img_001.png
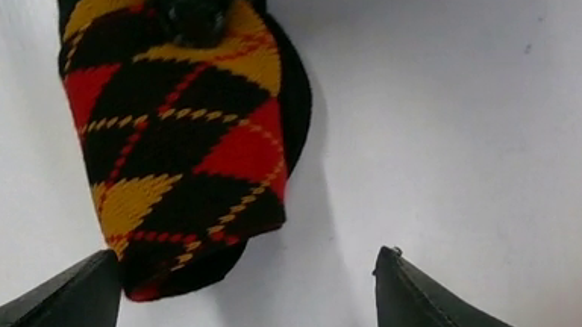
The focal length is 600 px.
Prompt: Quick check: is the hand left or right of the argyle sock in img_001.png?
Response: right

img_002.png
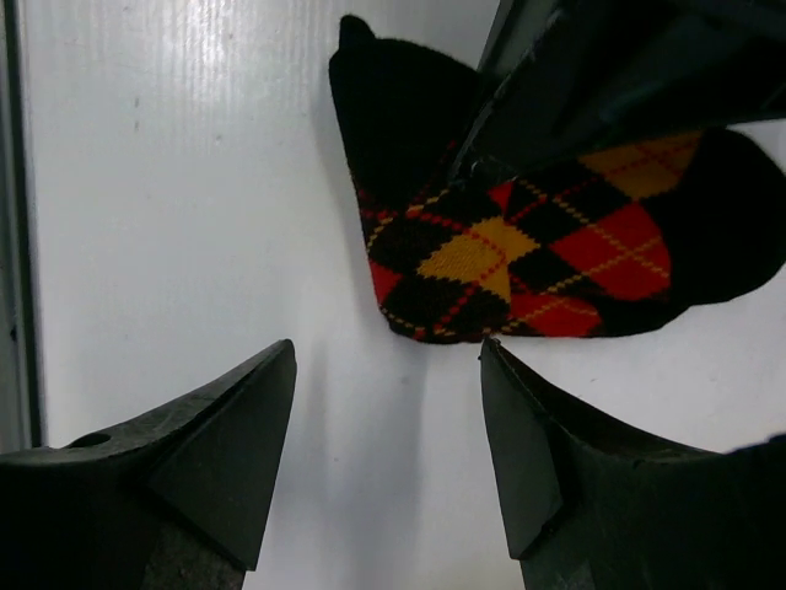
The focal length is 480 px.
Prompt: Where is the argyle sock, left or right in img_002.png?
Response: right

